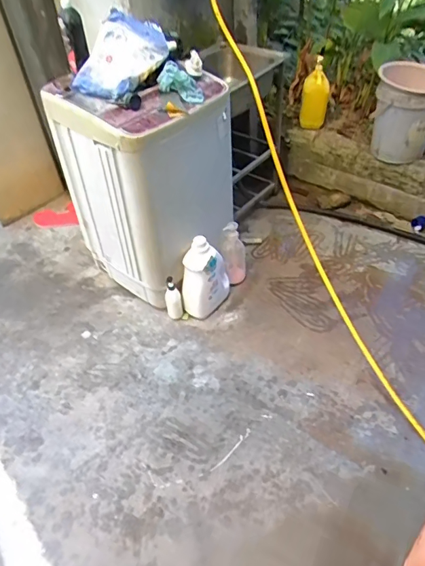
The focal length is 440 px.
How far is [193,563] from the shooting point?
1258 millimetres

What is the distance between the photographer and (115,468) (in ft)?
4.774

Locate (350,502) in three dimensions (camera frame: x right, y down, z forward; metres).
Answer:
(0.415, 0.660, 1.323)

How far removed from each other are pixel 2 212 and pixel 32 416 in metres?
1.188

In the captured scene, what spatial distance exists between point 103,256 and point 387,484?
1.372 metres

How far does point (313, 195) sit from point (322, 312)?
0.868m

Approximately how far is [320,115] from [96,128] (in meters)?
1.642

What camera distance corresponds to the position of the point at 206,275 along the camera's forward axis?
172.6 centimetres

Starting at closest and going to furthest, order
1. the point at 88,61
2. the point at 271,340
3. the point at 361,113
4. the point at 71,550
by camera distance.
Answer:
the point at 71,550
the point at 88,61
the point at 271,340
the point at 361,113

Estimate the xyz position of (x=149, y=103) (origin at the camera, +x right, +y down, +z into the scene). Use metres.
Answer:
(-0.207, -0.586, 1.438)

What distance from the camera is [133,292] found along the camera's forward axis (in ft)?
6.424

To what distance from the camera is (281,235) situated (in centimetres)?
232.5

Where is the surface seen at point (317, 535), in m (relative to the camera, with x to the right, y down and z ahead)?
(0.302, 0.726, 1.268)

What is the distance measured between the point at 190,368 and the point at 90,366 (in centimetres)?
39.5

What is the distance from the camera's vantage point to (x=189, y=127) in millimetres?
1589

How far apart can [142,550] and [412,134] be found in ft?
6.259

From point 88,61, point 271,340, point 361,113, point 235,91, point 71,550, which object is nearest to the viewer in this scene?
point 71,550

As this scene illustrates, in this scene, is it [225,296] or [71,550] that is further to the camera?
[225,296]

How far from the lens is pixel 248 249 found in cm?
219.2

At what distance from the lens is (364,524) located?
128.4 cm

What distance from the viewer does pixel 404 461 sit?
1403 millimetres

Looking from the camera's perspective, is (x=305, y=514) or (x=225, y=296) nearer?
(x=305, y=514)
